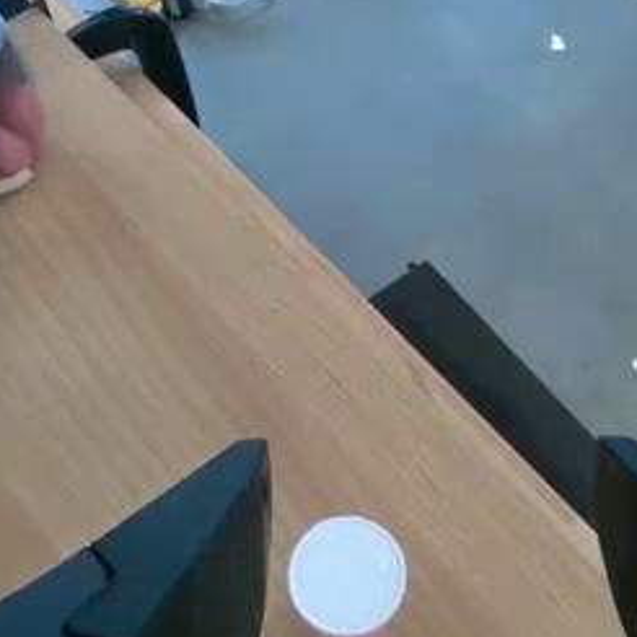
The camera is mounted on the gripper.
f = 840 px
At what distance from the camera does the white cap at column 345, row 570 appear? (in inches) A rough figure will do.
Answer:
Approx. 7 in
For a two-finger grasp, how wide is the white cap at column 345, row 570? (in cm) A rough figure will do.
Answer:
Approx. 3 cm
